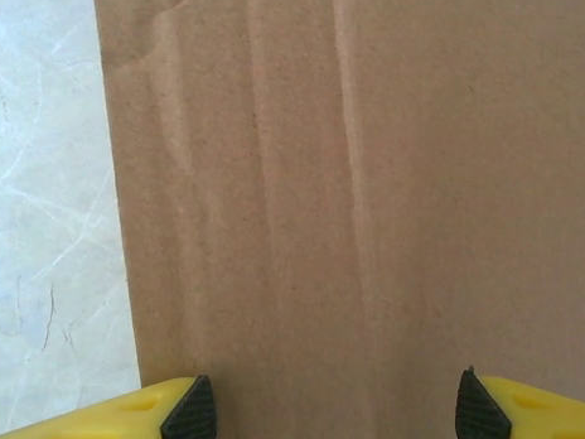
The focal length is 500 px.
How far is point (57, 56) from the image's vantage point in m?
0.147

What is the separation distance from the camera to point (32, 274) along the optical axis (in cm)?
14.8

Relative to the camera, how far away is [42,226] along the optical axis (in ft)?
0.486

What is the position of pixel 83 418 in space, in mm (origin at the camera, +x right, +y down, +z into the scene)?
(-31, 30, 77)

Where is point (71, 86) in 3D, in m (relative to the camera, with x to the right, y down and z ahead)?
(-0.064, -0.039, 0.149)

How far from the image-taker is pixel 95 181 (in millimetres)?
151

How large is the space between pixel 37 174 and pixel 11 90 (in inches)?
0.96

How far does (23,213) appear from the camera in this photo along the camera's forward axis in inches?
5.79

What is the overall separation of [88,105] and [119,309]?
61 millimetres

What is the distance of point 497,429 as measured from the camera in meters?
0.071

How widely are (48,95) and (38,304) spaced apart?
0.061m

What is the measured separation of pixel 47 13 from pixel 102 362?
103mm

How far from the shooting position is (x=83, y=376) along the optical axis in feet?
0.498

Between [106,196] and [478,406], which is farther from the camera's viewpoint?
[106,196]

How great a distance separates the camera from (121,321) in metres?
0.154

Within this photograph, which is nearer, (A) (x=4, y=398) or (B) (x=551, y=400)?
(B) (x=551, y=400)

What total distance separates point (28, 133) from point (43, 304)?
5.0cm

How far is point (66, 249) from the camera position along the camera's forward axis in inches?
5.90

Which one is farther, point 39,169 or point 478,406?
point 39,169

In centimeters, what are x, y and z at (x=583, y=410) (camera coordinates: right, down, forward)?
(4.4, 2.9, 7.1)
